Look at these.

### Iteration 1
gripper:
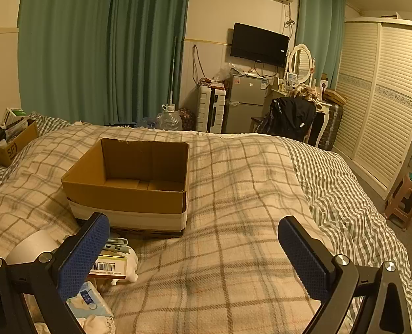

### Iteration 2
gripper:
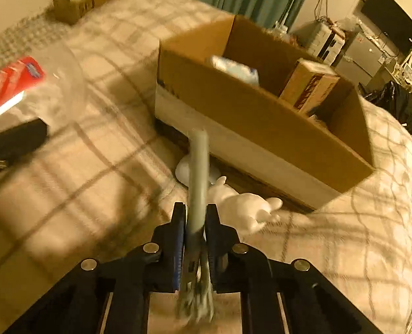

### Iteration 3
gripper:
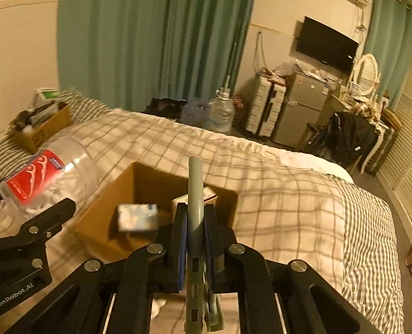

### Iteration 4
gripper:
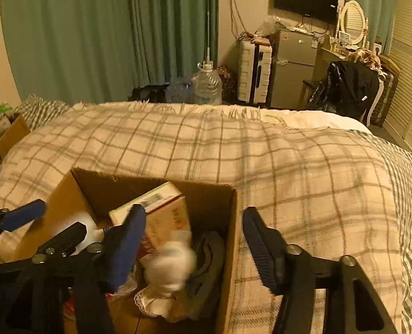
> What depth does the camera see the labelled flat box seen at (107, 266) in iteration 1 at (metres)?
approximately 0.20 metres
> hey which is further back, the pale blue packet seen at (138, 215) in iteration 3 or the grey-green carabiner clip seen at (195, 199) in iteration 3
the pale blue packet
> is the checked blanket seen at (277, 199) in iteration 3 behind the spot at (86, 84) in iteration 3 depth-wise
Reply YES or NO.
NO
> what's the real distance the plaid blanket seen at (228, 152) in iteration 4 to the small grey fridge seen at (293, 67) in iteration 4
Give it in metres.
approximately 1.70 metres
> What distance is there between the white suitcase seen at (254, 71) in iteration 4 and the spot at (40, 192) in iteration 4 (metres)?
approximately 1.81 metres
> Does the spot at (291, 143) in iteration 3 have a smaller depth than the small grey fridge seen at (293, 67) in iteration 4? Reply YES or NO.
NO
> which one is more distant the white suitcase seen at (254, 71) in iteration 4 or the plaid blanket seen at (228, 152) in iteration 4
the white suitcase
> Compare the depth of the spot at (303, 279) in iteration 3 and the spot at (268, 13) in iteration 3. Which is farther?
the spot at (268, 13) in iteration 3
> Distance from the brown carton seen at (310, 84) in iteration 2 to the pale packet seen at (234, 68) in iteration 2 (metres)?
approximately 0.10 metres
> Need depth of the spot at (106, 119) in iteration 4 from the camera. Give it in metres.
approximately 0.44 metres
